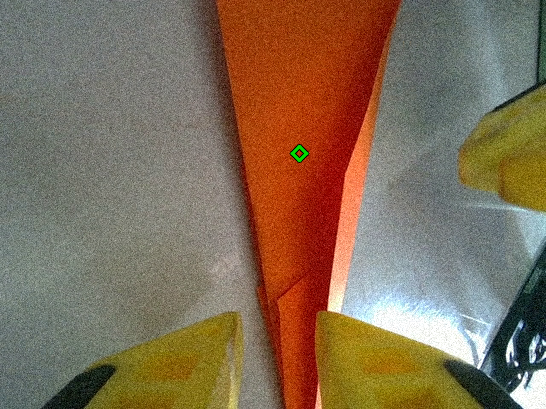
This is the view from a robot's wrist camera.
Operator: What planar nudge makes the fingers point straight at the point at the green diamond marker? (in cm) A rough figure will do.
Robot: 1 cm to the right and 4 cm up should do it.
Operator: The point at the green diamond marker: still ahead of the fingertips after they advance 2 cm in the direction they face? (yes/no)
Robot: Yes.
